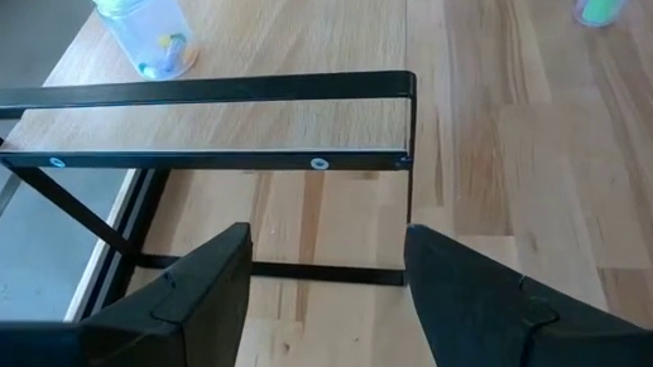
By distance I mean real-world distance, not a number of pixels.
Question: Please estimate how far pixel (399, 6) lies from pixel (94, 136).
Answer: 0.155 metres

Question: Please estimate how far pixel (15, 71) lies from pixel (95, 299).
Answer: 2.229 metres

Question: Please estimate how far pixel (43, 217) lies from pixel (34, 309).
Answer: 0.356 metres

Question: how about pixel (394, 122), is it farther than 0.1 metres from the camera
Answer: Yes

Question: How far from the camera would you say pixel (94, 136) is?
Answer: 0.179 metres

